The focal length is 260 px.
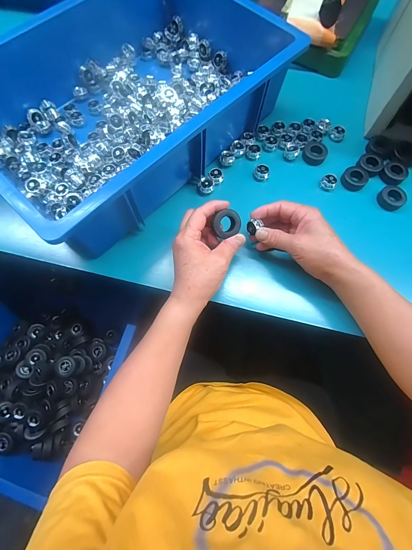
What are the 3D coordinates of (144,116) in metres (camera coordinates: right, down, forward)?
(-0.098, -0.252, 0.411)

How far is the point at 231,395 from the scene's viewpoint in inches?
16.54

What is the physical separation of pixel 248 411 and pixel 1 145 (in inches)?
22.34

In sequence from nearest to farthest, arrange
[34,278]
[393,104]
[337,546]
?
[337,546], [393,104], [34,278]

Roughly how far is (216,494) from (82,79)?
2.032ft

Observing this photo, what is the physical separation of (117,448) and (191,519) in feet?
0.338

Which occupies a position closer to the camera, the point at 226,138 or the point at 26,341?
the point at 226,138

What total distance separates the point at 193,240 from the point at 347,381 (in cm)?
41.2

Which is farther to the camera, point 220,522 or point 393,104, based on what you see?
point 393,104

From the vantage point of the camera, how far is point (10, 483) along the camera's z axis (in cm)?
41.0

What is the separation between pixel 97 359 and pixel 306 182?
523mm

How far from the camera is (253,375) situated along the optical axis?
0.541 m

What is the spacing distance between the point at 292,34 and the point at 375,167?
0.233 metres

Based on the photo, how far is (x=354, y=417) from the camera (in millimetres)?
474

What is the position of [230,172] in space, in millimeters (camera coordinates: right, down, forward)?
(40, -171, 427)

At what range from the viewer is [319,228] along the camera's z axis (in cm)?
30.8

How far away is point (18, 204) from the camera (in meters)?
0.275

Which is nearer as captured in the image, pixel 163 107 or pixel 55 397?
pixel 163 107

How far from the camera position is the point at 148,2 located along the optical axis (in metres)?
0.477

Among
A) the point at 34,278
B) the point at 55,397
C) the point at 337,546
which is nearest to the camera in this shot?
the point at 337,546

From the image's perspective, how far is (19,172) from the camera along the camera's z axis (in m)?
0.398

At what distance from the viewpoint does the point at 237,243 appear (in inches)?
12.95

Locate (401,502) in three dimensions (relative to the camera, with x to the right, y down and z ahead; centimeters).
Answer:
(16.7, 19.4, 22.0)
